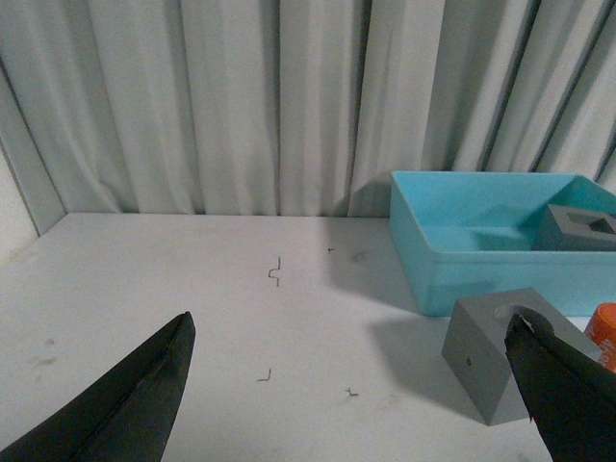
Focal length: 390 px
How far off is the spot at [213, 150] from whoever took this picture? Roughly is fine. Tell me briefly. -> Close to 0.61 m.
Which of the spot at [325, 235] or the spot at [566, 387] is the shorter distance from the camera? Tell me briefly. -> Looks like the spot at [566, 387].
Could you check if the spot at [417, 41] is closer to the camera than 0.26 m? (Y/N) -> N.
